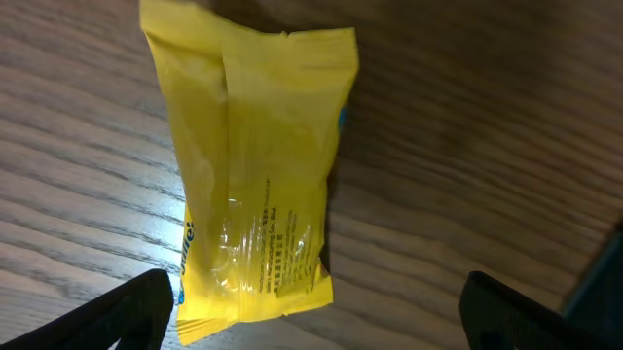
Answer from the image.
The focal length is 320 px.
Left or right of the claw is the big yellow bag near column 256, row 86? Left.
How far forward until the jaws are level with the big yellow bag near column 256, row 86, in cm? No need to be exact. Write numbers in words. Two centimetres.
